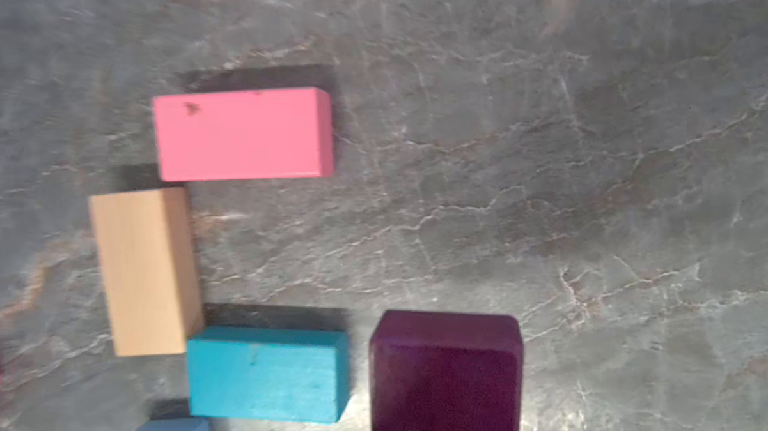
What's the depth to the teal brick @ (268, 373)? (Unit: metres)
0.165

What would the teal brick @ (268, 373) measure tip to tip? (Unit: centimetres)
6.3

